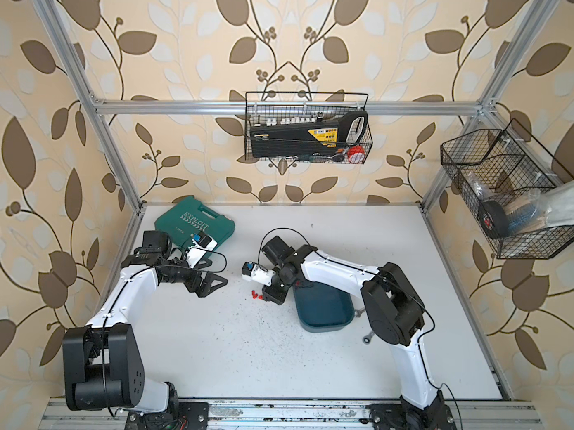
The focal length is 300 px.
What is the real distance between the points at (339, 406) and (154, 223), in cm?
83.3
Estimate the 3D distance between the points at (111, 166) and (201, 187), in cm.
32.5
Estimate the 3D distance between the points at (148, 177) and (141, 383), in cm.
86.2
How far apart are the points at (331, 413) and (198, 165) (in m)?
0.890
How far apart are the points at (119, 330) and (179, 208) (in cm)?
74.1
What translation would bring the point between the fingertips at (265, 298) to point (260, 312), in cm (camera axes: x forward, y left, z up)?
-0.6, 1.4, -4.0
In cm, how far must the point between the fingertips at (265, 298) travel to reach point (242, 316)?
8.9
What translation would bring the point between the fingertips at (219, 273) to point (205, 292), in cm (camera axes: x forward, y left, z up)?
-9.3, 2.3, -3.5
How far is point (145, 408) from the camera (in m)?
0.562
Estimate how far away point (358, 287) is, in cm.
57.3
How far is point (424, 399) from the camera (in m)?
0.626
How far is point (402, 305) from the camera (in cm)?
56.5
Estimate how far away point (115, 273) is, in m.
1.086
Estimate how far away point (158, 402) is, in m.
0.617
